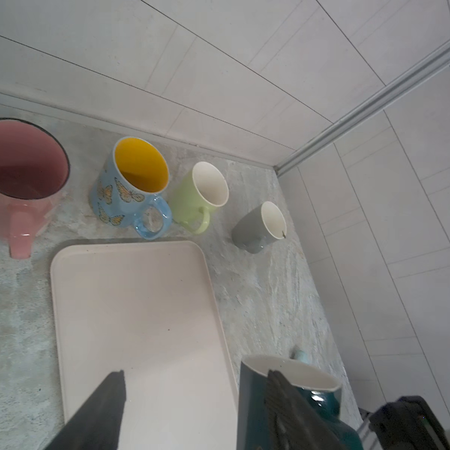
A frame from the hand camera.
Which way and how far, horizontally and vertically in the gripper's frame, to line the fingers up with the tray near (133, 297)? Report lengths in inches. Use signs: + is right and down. [-3.6, 6.5]
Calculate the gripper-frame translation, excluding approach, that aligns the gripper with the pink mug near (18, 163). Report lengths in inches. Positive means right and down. [-7.9, -1.2]
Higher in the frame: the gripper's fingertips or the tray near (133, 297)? the tray near (133, 297)
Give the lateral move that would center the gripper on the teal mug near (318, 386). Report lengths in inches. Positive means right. 3.8
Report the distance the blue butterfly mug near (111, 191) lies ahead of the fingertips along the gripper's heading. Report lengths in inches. 10.9
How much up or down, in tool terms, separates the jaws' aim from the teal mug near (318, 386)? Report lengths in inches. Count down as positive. 3.7
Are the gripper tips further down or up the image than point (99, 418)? up
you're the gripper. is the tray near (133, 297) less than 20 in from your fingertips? yes
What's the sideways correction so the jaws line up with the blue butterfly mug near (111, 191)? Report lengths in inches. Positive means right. -4.4
